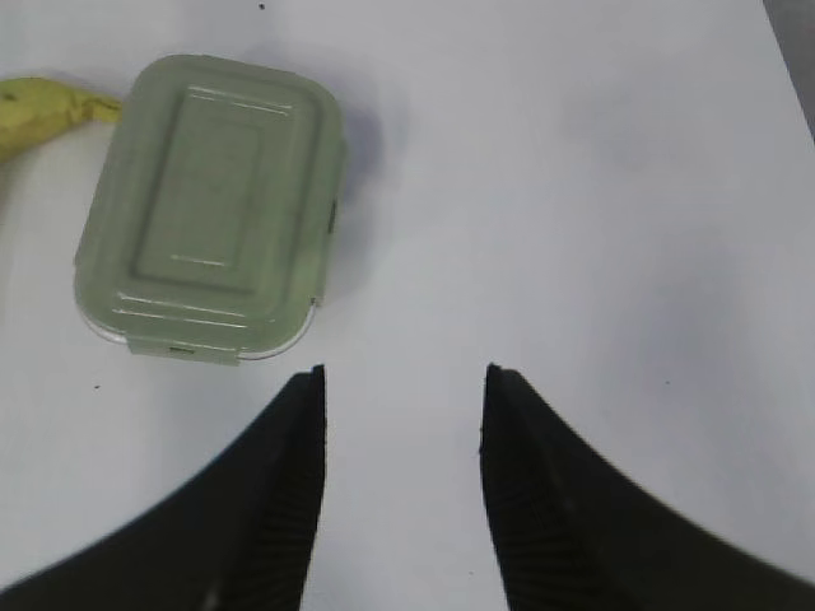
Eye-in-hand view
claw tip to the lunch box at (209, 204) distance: 7.5 in.
